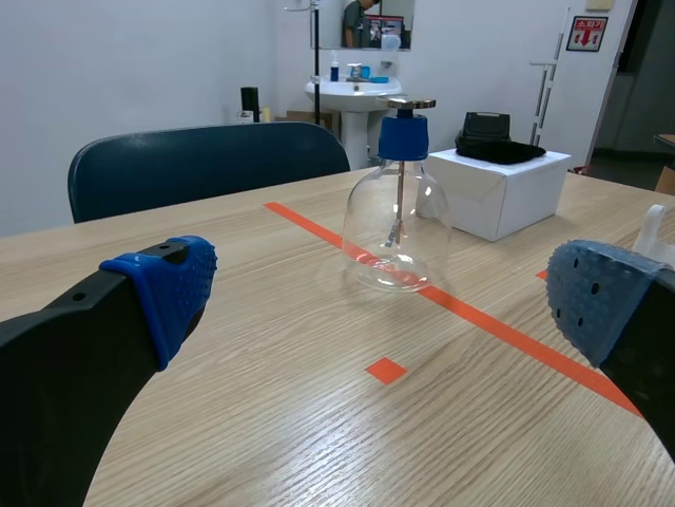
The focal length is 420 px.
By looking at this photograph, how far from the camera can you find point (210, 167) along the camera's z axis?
2.029 ft

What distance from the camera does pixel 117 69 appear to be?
1.33 metres

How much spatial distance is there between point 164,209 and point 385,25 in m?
2.52

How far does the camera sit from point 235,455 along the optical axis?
0.685 ft

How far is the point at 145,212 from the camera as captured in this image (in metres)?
0.51

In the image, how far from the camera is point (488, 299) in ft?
1.15

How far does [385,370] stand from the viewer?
0.884 ft

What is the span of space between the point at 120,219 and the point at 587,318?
1.672 ft

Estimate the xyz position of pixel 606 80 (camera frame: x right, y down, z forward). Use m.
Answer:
(1.524, -1.033, 2.352)

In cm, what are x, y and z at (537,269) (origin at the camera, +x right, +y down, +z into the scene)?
(19.1, 0.9, 40.3)

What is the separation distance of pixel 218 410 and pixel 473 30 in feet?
9.08

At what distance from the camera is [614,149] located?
3.84 meters

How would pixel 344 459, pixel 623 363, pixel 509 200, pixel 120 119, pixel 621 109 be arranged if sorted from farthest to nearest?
pixel 621 109 → pixel 120 119 → pixel 509 200 → pixel 344 459 → pixel 623 363

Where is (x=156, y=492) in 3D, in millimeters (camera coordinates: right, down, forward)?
(-85, 107, 190)

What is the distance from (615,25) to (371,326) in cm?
276.2

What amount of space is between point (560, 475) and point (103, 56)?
156.8cm

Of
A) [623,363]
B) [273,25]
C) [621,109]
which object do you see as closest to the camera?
[623,363]

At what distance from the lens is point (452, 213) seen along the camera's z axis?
492 mm

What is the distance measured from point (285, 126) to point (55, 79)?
36.82 inches

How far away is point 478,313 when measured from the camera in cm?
33.2

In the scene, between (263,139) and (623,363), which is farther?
(263,139)

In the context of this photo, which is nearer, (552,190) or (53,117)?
(552,190)

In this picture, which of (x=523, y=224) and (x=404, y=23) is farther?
(x=404, y=23)
